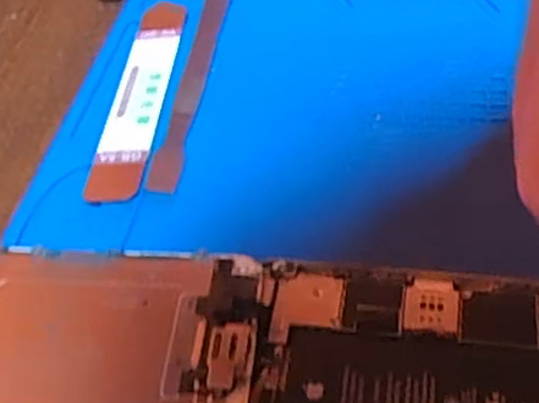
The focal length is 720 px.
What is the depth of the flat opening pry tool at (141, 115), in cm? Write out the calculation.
Edges: (169, 3), (107, 203)
Physical size across the view ≈ 8.4 cm
Size in pixels = √((169 - 107)² + (203 - 3)²) = 209 px
Distance = focal length · physical size / size in pixels = 720 · 8.4 / 209 = 28.9 cm
